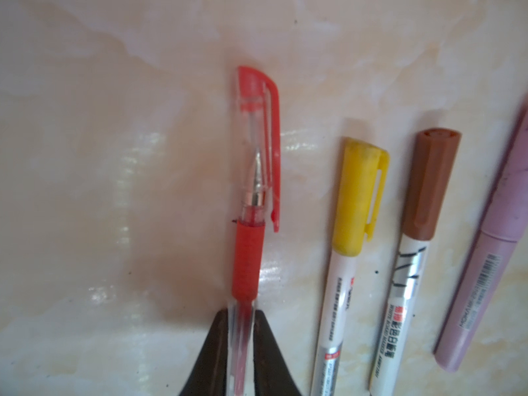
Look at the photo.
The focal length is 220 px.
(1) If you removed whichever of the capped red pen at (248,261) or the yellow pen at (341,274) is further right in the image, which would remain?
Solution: the capped red pen
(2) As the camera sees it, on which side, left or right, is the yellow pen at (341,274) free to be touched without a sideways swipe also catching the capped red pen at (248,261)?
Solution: right
